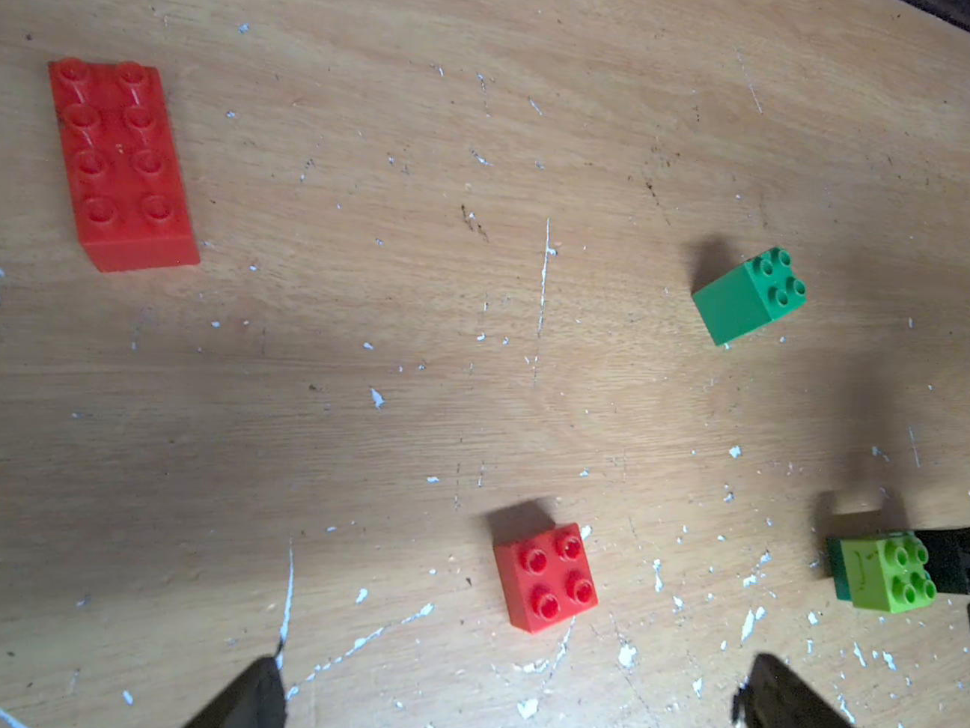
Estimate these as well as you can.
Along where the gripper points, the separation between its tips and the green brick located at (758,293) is 19 cm.
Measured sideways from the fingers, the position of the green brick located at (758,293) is 13 cm to the right.
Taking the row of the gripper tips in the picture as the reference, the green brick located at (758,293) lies above it.
